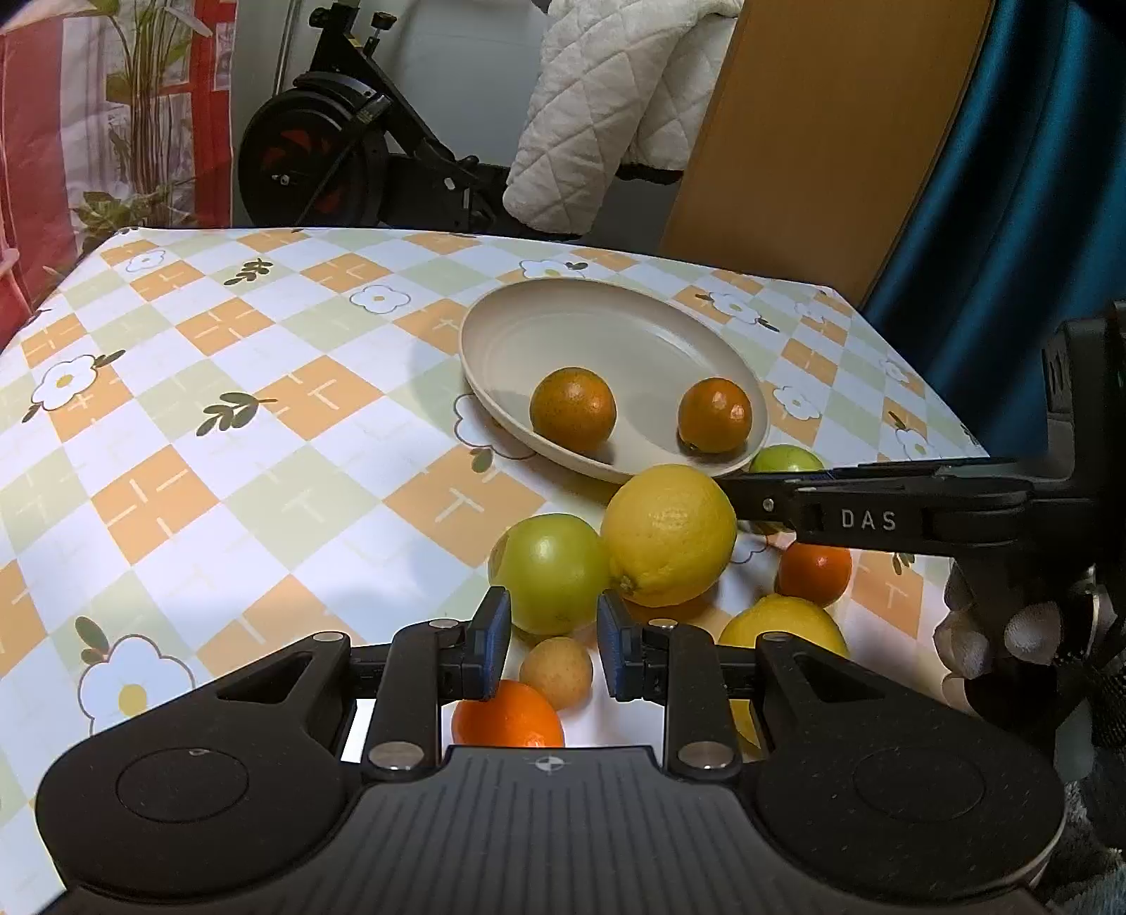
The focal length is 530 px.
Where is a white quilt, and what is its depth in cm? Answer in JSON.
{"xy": [627, 71], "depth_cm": 61.6}
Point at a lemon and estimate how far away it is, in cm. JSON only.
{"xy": [670, 522], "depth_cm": 20.2}
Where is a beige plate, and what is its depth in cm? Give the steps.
Pixel: (533, 329)
Edge pixels: (460, 333), (765, 434)
Apparent span = sqrt((765 - 460)^2 + (434 - 333)^2) = 321 px
Actual span ≈ 19.3 cm
Distance = focal length * actual span / apparent span = 530 * 19.3 / 321 = 31.9 cm
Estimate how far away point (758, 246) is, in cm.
65.5
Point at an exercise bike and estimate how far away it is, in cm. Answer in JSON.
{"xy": [318, 160], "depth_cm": 98.2}
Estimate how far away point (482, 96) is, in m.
1.093
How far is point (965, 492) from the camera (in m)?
0.126
